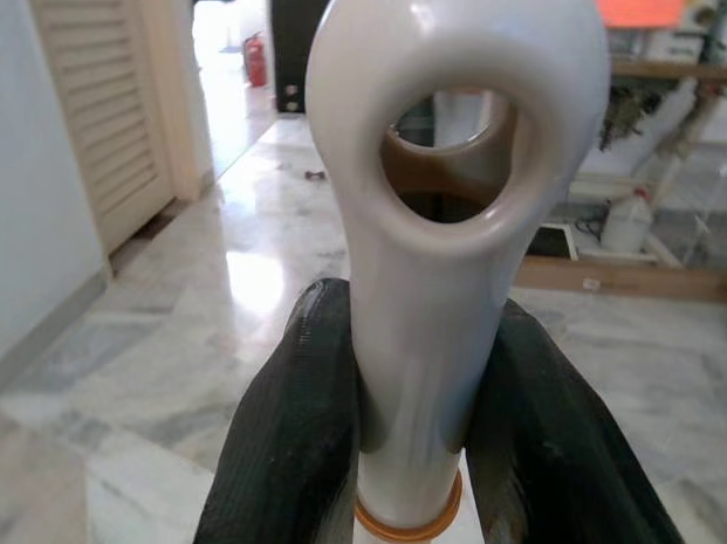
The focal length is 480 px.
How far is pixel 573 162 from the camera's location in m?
0.071

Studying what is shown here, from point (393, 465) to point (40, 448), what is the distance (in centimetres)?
119.0

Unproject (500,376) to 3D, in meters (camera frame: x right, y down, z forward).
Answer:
(0.021, 0.016, 0.073)

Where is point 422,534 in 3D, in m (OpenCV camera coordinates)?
(0.012, 0.054, 0.098)

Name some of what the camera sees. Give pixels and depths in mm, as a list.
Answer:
- handle (420,377): 67 mm

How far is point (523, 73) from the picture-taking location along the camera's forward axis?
0.064m

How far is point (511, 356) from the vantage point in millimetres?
73

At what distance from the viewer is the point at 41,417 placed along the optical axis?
1.067 m

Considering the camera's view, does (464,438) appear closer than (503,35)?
No

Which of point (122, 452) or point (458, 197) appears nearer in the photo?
point (458, 197)

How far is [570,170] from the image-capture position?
69mm

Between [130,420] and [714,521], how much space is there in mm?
1214

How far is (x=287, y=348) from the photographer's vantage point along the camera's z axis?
0.074 m

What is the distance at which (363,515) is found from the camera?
0.305 feet

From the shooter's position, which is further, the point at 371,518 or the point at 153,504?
the point at 153,504

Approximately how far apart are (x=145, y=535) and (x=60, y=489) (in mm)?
210

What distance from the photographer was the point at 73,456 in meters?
0.990
